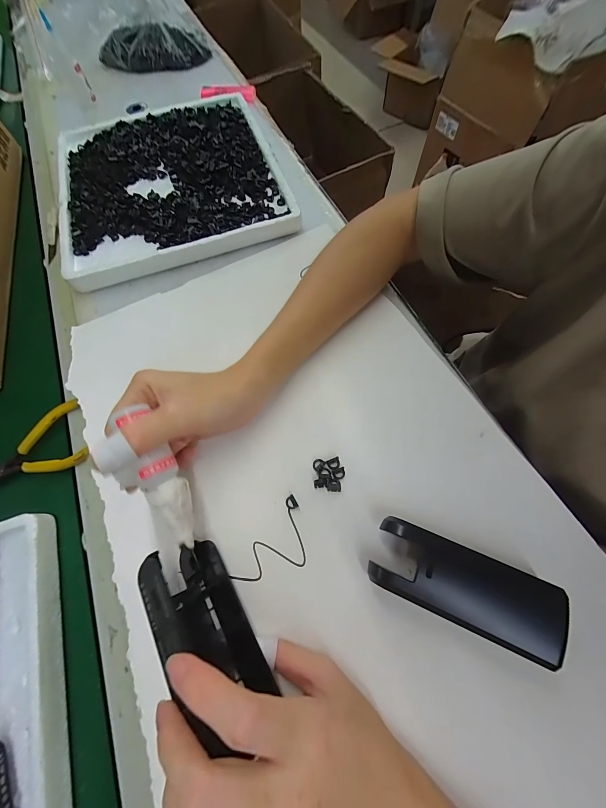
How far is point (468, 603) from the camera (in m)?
0.17
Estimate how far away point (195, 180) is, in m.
0.34
